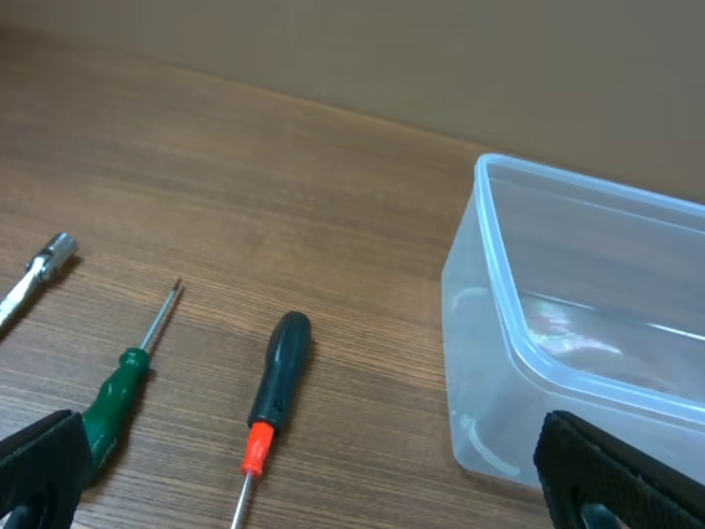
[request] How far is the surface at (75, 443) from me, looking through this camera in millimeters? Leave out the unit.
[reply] 87
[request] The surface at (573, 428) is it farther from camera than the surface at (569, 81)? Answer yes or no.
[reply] no
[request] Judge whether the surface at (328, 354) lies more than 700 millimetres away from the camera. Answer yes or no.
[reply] no
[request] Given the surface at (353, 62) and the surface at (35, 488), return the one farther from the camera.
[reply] surface at (353, 62)
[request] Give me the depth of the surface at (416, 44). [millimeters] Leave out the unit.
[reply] 534
